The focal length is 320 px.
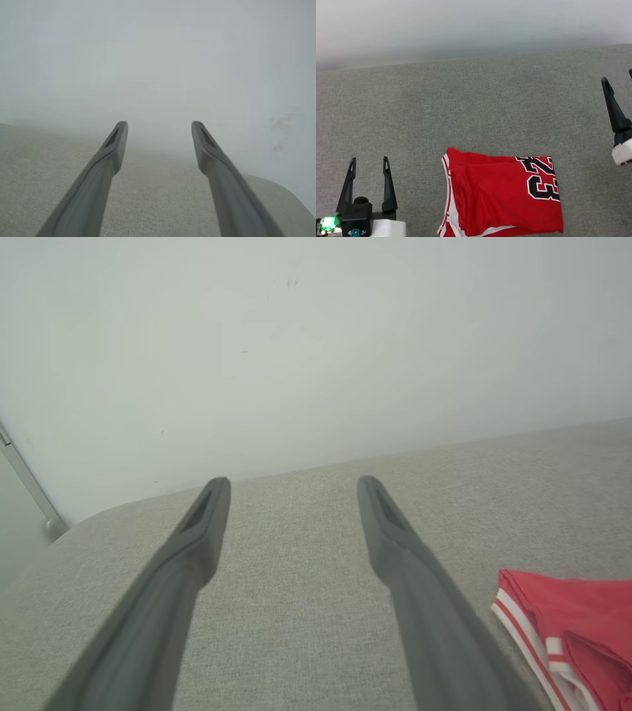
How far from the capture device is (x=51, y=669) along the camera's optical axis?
244 millimetres

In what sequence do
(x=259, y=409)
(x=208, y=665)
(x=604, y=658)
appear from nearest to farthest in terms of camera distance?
(x=604, y=658) → (x=208, y=665) → (x=259, y=409)

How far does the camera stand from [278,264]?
517 mm

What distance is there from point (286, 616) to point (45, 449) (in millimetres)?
748

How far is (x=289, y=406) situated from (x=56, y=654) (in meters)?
0.497

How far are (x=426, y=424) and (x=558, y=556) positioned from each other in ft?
1.388

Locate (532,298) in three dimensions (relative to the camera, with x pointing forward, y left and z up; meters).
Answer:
(0.534, -0.371, 0.299)

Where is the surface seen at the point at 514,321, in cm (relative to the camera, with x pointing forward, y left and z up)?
(55.0, -34.8, 26.8)

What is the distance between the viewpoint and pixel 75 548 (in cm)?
41.1

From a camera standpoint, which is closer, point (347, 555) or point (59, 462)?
point (347, 555)

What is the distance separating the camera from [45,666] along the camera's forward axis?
24.8 cm

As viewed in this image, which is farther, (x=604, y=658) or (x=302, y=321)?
(x=302, y=321)

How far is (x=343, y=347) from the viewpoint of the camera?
0.576m

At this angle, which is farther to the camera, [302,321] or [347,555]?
[302,321]

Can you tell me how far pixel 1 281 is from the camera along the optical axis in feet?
1.714

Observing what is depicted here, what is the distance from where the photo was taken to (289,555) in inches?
12.13

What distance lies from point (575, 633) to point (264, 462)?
584mm

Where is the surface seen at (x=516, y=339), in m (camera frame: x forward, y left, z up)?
(0.565, -0.360, 0.241)

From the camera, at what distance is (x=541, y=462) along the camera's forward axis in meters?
0.371

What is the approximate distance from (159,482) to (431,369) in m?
0.623

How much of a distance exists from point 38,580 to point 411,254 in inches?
27.52

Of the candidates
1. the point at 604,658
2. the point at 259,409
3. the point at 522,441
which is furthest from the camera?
the point at 259,409

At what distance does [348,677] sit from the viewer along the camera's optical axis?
204 mm
